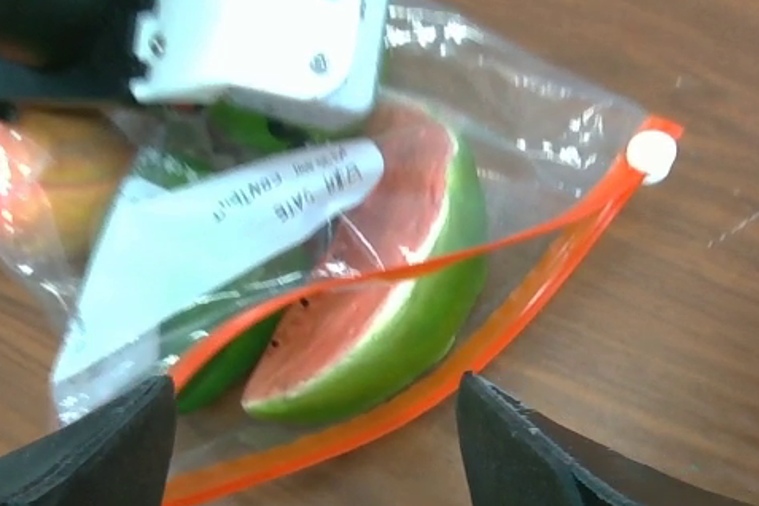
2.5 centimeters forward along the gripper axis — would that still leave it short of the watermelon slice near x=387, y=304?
yep
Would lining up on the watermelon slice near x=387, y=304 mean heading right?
yep
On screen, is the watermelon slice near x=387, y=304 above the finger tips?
yep
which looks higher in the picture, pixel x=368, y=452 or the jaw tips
the jaw tips
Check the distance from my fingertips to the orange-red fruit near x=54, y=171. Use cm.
14.4
